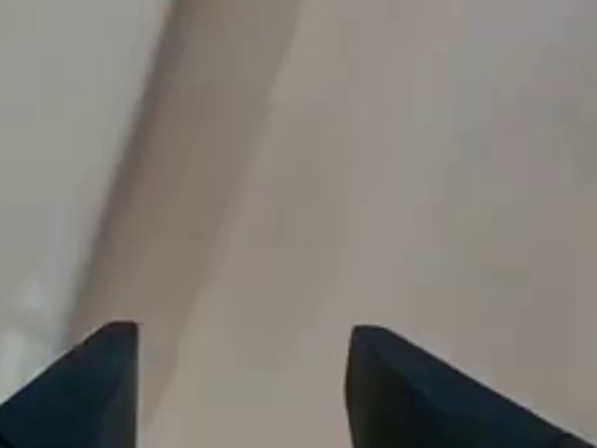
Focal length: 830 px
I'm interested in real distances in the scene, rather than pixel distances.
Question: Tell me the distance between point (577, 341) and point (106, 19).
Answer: 21.2 cm

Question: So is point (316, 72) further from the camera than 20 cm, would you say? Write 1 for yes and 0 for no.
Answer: 1

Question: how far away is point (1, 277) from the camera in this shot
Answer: 26.8 cm

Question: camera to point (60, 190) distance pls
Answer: 26.7 cm

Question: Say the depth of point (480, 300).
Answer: 32.9 cm

